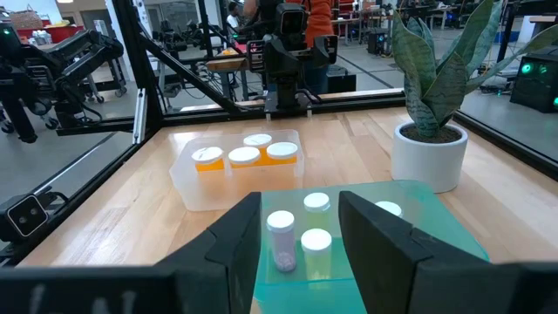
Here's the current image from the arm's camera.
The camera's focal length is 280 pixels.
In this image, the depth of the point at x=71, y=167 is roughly 236 cm.
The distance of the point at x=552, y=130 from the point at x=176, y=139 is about 286 cm.
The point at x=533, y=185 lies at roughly 39 cm from the camera.
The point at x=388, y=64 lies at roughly 367 cm from the camera.
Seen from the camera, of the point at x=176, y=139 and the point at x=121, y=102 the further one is the point at x=121, y=102.
